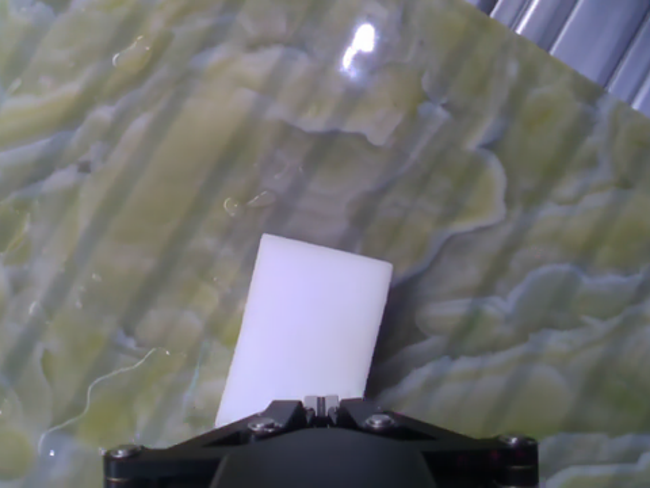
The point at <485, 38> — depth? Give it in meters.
0.33 meters
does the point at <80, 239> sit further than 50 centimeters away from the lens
No
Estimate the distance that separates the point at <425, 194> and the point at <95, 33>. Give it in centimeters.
19 centimeters
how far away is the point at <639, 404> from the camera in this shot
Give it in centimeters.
33 centimeters
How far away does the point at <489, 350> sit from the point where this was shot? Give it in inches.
13 inches
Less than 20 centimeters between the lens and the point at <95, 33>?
No
